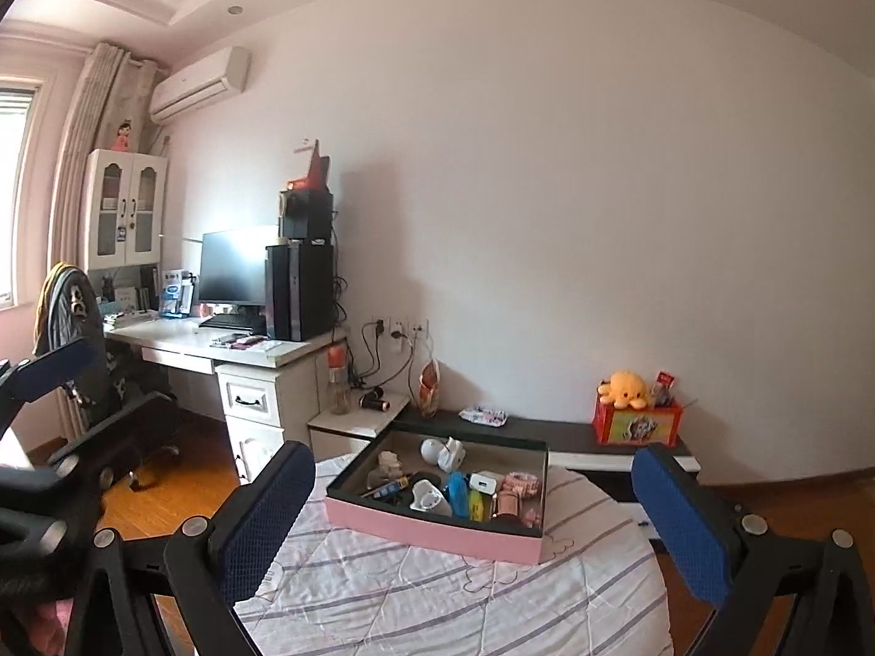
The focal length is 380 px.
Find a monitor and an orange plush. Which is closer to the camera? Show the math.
Monitor: at (232, 256), depth ~ 154.2 cm
Orange plush: at (626, 389), depth ~ 132.4 cm
Depths: 132.4 < 154.2
Closer to the camera: orange plush
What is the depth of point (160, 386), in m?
1.51
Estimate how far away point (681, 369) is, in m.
1.47
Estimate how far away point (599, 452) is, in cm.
130.4
